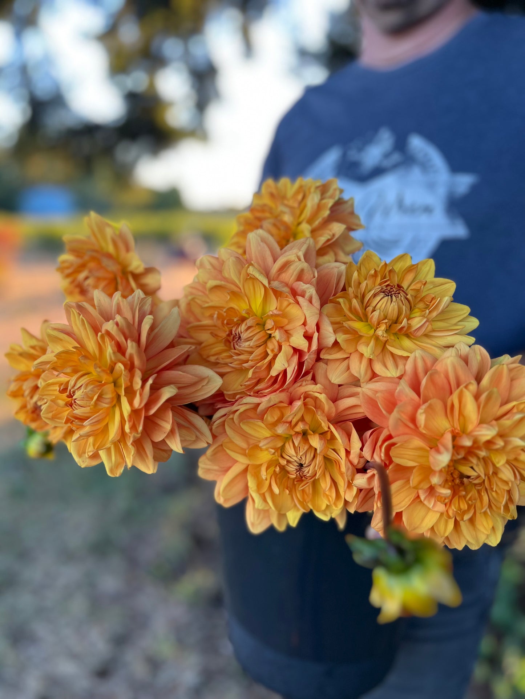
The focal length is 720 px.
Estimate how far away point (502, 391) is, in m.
0.494
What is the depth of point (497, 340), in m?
0.838
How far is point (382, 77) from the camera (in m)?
1.006
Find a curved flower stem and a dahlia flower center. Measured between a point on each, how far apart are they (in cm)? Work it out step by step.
Curved flower stem: pixel (383, 493), depth ≈ 43.9 cm
Dahlia flower center: pixel (89, 395), depth ≈ 50.4 cm
Difference across the image ≈ 20.3 cm
Depth difference = 50.4 − 43.9 = 6.5 cm
Total distance = √(difference across the image² + depth difference²) = √(20.3² + 6.5²) = 21.3 cm
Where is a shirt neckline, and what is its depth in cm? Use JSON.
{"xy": [426, 56], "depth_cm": 96.0}
